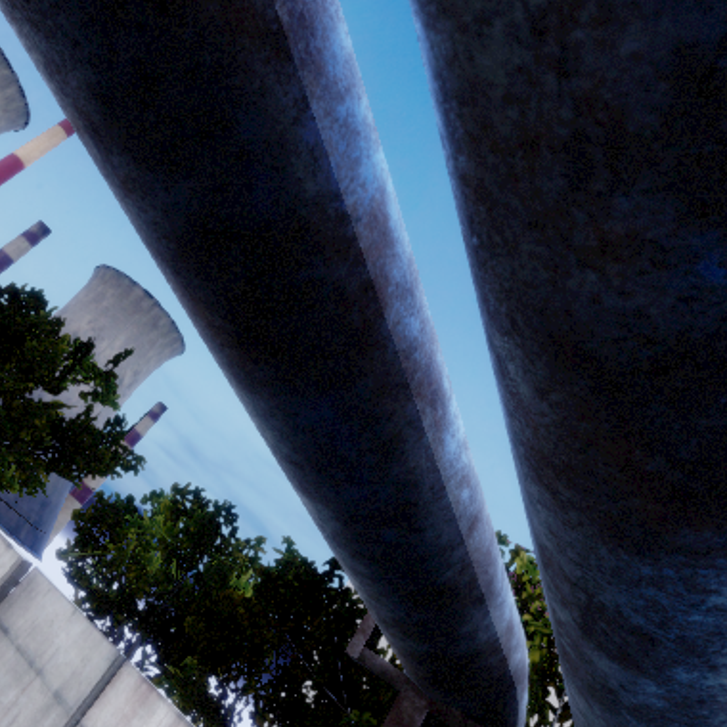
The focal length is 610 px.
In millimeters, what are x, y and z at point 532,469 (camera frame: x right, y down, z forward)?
(283, 170, 1127)

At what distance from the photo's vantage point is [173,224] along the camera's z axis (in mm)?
1106

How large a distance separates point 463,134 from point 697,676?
1.13 m

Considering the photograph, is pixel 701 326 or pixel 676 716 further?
pixel 676 716

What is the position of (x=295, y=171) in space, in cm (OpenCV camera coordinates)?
(-12, -35, 106)

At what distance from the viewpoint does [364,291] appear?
1.31 metres

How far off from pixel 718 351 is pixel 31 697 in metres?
11.3

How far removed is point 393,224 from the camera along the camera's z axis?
1.33 metres

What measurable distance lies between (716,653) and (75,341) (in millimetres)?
23429

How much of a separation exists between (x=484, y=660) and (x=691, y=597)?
1758 mm

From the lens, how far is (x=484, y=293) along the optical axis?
2.86 ft

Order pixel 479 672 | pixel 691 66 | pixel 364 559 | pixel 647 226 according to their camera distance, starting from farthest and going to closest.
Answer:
pixel 479 672 > pixel 364 559 > pixel 647 226 > pixel 691 66

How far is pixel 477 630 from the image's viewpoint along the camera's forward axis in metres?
2.48

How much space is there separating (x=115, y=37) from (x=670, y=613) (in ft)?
4.22

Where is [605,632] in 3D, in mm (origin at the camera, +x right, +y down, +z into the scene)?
(462, 508, 1353)

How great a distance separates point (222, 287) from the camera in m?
1.21

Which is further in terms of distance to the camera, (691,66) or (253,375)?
(253,375)

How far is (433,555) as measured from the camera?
2.03m

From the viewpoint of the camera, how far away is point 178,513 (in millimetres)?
18437

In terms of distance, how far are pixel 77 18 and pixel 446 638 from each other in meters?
2.30

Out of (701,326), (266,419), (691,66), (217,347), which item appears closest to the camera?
(691,66)

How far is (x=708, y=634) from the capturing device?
3.80 ft

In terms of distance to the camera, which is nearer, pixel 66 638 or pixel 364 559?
pixel 364 559
